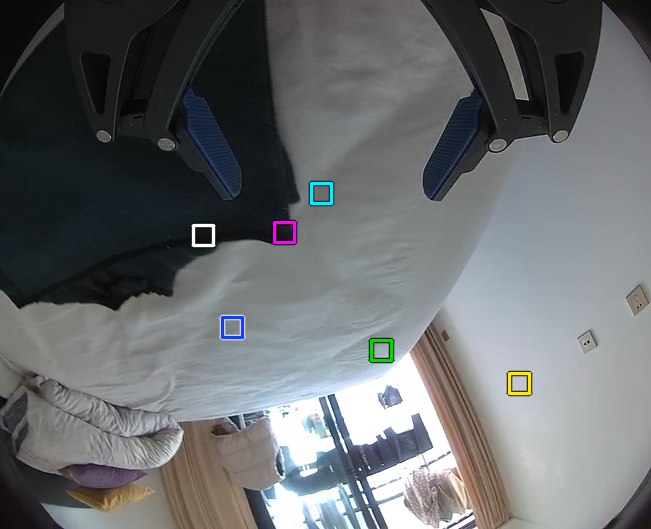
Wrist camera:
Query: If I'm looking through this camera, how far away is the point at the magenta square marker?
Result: Approximately 254 mm.
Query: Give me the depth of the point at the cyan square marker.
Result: I'd estimate 233 mm.
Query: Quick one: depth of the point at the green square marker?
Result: The point at the green square marker sits about 761 mm away.
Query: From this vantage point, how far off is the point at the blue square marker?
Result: Approximately 411 mm.
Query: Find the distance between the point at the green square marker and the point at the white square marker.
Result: My estimate is 676 mm.
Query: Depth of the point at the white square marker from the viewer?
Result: Looks like 228 mm.
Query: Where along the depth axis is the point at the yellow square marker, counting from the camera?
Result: Close to 1110 mm.
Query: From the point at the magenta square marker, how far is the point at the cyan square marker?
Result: I'd say 56 mm.
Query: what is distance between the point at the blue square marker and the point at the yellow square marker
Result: Roughly 1642 mm.
